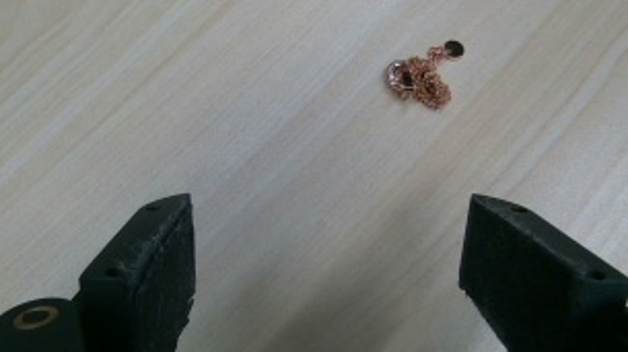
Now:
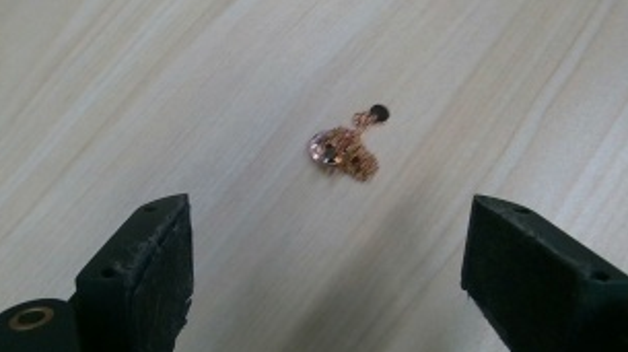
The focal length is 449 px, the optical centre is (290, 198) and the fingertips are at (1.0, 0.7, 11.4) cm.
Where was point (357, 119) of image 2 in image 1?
[431, 53]
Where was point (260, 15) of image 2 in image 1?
out of view
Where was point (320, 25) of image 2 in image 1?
out of view
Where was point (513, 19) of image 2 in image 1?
out of view
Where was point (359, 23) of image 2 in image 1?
out of view
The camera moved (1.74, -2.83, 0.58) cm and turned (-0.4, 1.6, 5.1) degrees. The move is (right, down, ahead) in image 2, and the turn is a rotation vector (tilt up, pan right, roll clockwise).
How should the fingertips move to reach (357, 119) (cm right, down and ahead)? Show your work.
Same point in image 1: (431, 53)
Lens distortion: small
Without the rotation = (431, 53) rotated by (0.4, -1.6, -5.1) degrees = (404, 39)
Parallax in y = 39 - 119 = -80 px
Pixels from centre = 39 - 198 = -159 px
Depth = (focal length * move down - pixels from centre * move ahead) / parallax = (449 * (-2.83) - (-159) * 0.58) / (-80) = (-1270.67 - (-92.22)) / (-80) = -1178.45 / (-80) = 14.7 cm
Right of the camera = (x - centre x) * depth / focal length = (357 - 290) * 14.7 / 449 = 2.2 cm
Down from the camera = (y - centre y) * depth / focal length = (119 - 198) * 14.7 / 449 = -2.6 cm
From the fingertips = (right, down, depth) - fingertips = (2.2, -2.6, 14.7) - (1.0, 0.7, 11.4) = (1.2, -3.3, 3.3) cm
Would closing now pinch that exact spot? no
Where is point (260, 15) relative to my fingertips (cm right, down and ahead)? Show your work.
Same point in image 1: out of view, so can't triangulate
Estimated depth ~ 15.6 cm
Right of the camera = (x - centre x) * depth / focal length = (260 - 290) * 15.6 / 449 = -1.0 cm
Down from the camera = (y - centre y) * depth / focal length = (15 - 198) * 15.6 / 449 = -6.4 cm
From the fingertips = (right, down, depth) - fingertips = (-1.0, -6.4, 15.6) - (1.0, 0.7, 11.4) = (-2.0, -7.1, 4.2) cm
Would closing now pinch that exact spot? no
